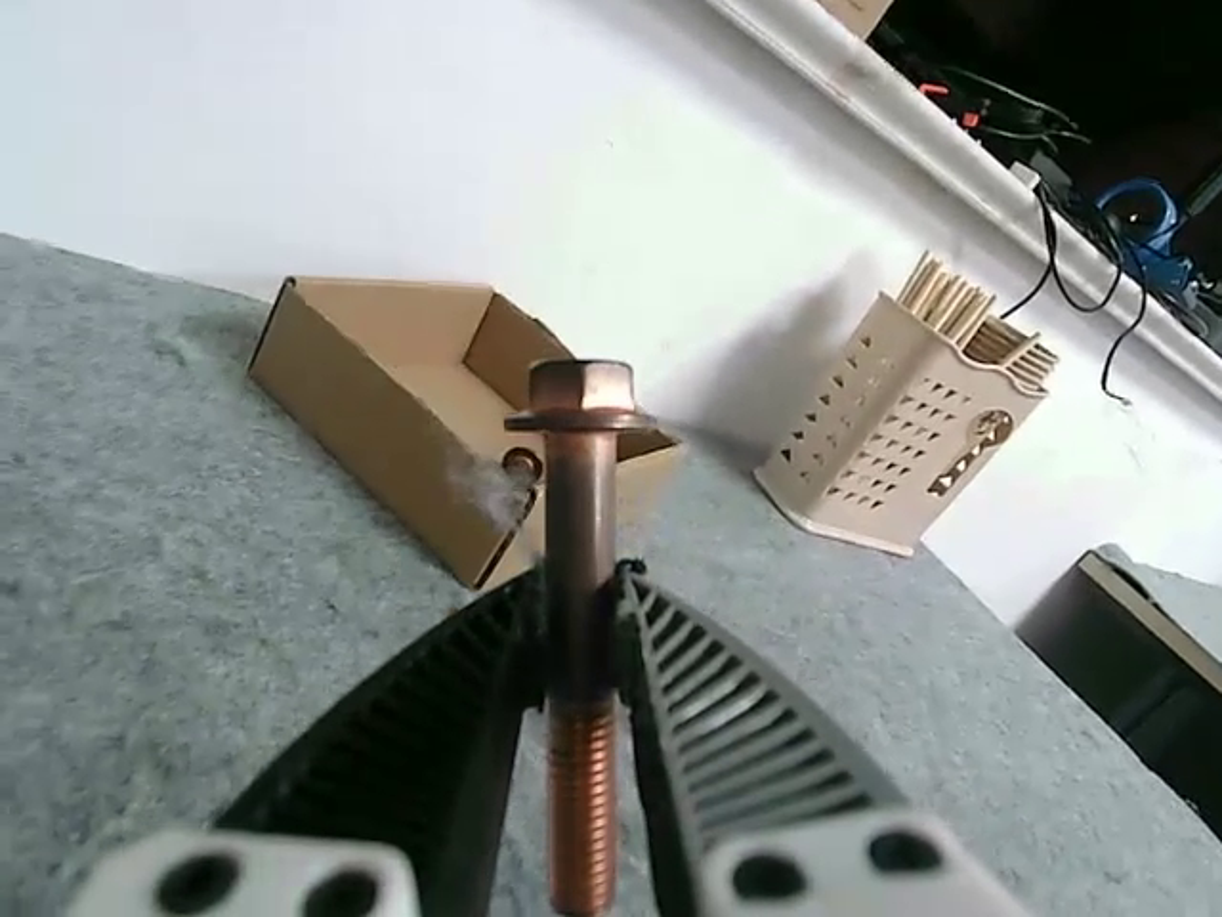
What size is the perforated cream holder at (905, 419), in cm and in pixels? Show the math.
Actual size ≈ 15.4 cm
Edges: (827, 533), (958, 350)
Size in the image = √((958 - 827)² + (533 - 350)²) = 225 px
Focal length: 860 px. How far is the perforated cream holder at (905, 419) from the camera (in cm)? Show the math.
Distance from the camera = focal length · actual size / size in the image = 860 · 15.4 / 225 = 58.9 cm
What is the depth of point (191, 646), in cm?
25.3
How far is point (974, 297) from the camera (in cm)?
57.5
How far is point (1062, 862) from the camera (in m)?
0.418
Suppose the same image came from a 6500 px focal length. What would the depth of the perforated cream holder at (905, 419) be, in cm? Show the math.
Distance from the camera = focal length · actual size / size in the image = 6500 · 15.4 / 225 = 444.9 cm
